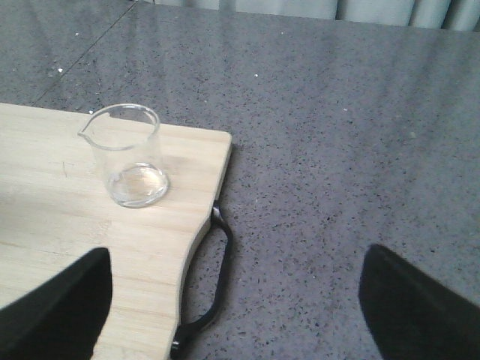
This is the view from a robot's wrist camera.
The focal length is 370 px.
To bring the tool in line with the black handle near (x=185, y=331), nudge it left.
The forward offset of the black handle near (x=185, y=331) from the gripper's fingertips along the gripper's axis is 7 centimeters.
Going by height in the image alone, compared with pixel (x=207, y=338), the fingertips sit higher.
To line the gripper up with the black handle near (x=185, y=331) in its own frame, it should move 3 centimeters left and 9 centimeters down.
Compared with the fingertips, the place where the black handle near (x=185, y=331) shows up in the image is lower.
